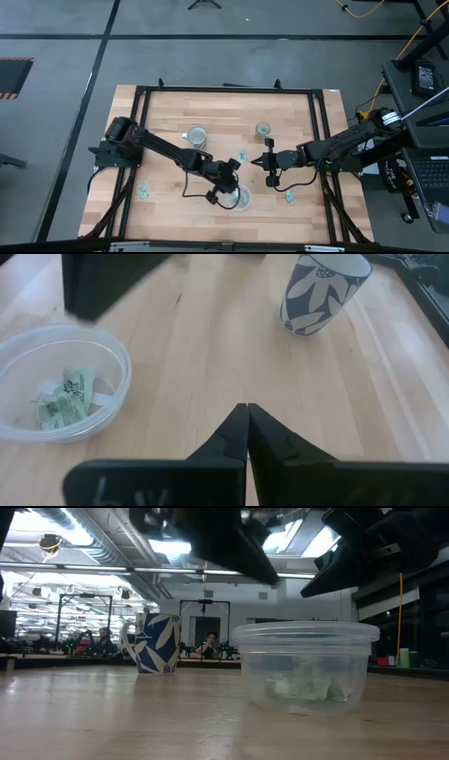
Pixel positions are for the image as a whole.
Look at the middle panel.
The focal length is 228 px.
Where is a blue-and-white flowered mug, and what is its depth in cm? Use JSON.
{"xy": [319, 288], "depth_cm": 26.5}
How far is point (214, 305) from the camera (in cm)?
33.7
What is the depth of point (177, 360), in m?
0.27
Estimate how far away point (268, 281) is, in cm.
40.4
